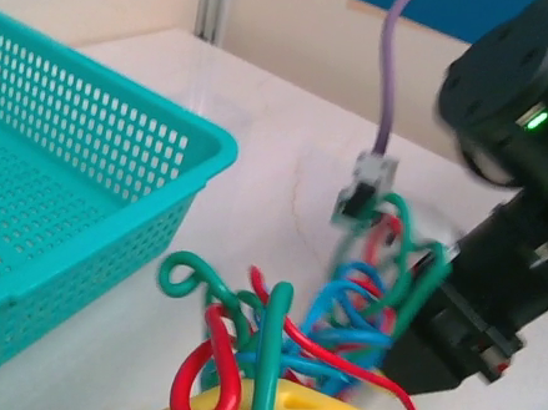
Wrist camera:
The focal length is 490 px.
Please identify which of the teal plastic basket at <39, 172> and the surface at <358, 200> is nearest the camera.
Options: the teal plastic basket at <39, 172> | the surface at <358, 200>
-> the surface at <358, 200>
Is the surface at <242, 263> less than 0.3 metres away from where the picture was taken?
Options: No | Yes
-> No
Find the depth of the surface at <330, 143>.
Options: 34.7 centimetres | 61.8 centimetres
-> 61.8 centimetres
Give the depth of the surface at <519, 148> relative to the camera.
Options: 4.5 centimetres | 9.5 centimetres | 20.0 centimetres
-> 20.0 centimetres
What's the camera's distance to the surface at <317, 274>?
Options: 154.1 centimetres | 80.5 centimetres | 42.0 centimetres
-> 42.0 centimetres
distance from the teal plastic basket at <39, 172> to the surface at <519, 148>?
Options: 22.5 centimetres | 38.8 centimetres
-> 38.8 centimetres
